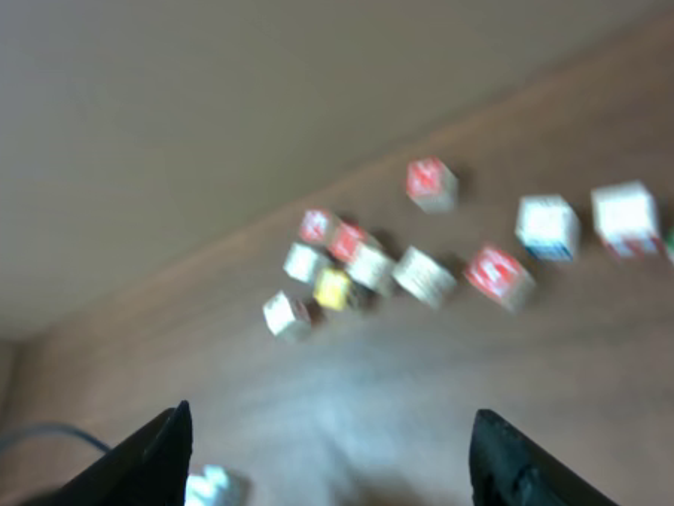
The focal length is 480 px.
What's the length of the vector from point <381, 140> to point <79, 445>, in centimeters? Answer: roughly 58.4 cm
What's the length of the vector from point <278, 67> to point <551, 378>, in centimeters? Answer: roughly 31.4 cm
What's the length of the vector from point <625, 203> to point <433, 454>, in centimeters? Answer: roughly 22.1 cm
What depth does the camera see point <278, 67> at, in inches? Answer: roughly 15.6 in
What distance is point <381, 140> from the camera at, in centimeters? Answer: roughly 48.2 cm
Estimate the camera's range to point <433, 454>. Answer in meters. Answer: roughly 0.360 m
